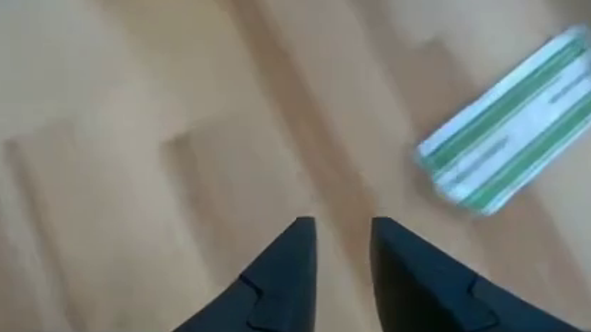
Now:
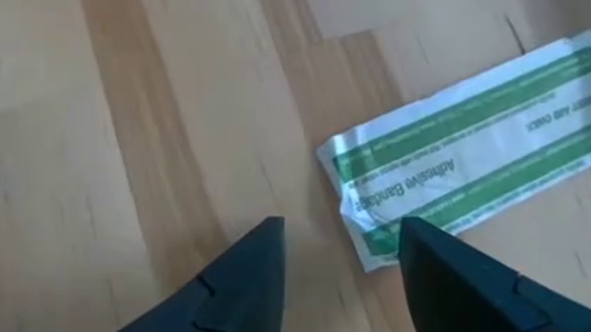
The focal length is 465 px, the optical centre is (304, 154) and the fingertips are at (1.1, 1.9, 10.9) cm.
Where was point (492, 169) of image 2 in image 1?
[533, 137]
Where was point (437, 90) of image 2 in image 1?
[490, 86]
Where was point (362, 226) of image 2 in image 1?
[459, 197]
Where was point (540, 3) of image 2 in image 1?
[551, 0]
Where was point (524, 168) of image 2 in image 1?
[554, 131]
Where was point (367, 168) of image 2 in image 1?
[454, 154]
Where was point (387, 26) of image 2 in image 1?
[449, 31]
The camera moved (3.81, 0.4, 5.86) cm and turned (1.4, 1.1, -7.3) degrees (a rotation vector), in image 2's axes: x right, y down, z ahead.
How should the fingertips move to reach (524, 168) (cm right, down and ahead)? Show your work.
Match in image 1: (554, 131)
Lens distortion: small, but the shift is too small to rely on once the turn is undone
Estimated depth ~ 11.7 cm
Right of the camera = (x - centre x) * depth / focal length = (524 - 304) * 11.7 / 465 = 5.5 cm
Down from the camera = (y - centre y) * depth / focal length = (168 - 154) * 11.7 / 465 = 0.4 cm
Offset = (right, down, depth) - fingertips = (5.5, 0.4, 11.7) - (1.1, 1.9, 10.9) = (4.4, -1.5, 0.8) cm
Between the fingers? maybe
